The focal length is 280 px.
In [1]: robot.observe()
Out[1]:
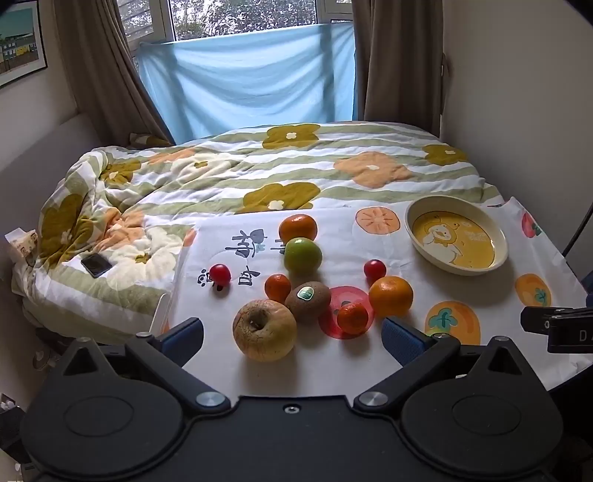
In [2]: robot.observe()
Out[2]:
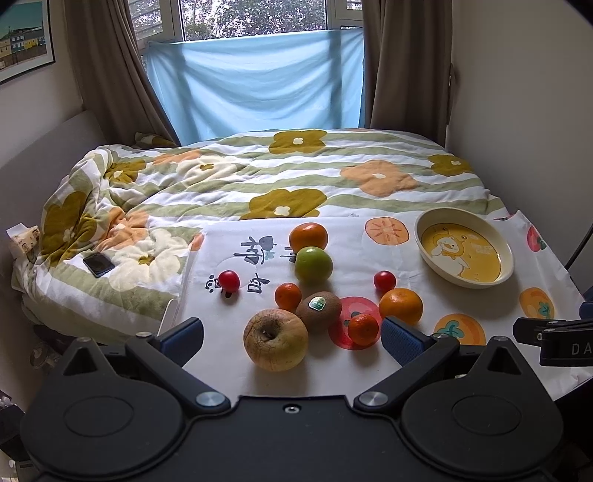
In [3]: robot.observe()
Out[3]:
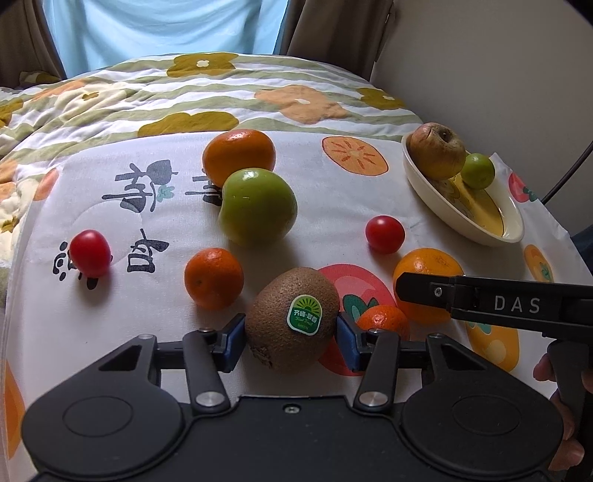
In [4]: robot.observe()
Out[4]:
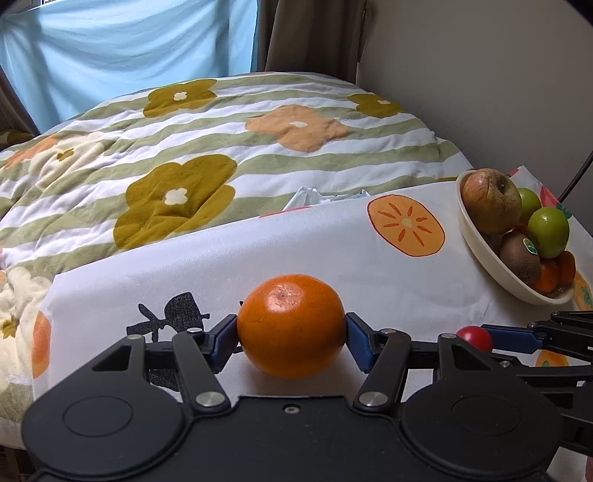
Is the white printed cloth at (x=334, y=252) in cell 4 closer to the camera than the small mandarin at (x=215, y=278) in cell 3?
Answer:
nope
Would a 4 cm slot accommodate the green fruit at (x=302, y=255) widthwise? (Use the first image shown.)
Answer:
nope
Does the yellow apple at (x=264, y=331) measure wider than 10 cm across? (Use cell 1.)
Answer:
nope
